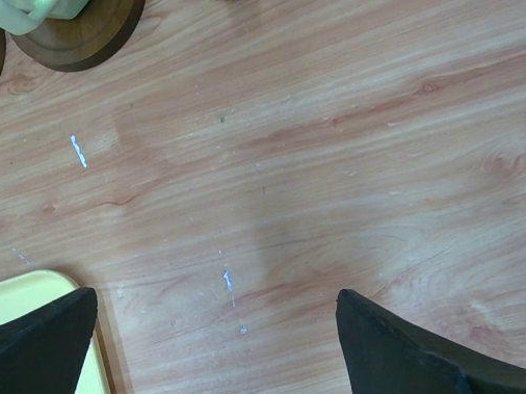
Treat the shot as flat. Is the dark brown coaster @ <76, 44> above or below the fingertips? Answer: In the shot, the dark brown coaster @ <76, 44> is above the fingertips.
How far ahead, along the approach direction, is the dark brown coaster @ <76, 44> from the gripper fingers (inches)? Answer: Estimated 8 in.
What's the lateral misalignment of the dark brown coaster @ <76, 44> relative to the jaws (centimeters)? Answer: For the dark brown coaster @ <76, 44>: 10 cm to the left.
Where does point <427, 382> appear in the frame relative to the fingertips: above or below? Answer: In the frame, point <427, 382> is below the fingertips.
